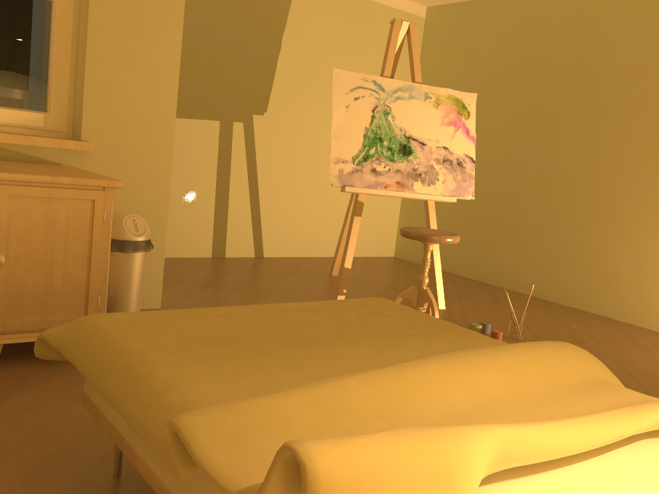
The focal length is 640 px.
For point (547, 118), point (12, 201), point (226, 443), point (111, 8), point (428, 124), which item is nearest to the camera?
point (226, 443)

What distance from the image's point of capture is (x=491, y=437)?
1.02 m

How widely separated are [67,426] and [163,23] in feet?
6.73

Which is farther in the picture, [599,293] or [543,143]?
[543,143]

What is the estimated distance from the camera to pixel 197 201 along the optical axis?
197 inches

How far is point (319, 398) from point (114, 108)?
7.87 ft

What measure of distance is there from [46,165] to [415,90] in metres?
2.30

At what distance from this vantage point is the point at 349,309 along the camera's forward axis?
82.1 inches

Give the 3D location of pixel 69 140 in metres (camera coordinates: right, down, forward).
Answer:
(-1.20, -0.49, 2.99)

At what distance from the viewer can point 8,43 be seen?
2.95m

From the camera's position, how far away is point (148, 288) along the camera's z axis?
340 cm

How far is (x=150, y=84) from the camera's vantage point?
10.5 ft

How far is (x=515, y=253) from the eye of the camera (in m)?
5.24

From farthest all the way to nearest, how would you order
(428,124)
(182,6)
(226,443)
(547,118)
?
1. (547,118)
2. (428,124)
3. (182,6)
4. (226,443)

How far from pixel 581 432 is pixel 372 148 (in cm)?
298

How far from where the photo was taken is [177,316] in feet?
5.83

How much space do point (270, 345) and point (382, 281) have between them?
3.42 metres

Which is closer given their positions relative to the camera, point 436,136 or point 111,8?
point 111,8

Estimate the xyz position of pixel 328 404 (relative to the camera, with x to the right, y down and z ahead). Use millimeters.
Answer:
(-3, 288, 1174)

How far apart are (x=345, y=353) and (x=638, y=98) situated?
3742mm

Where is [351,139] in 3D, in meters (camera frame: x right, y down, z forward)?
(0.14, -0.66, 3.94)

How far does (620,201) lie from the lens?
453cm

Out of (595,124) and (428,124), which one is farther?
(595,124)
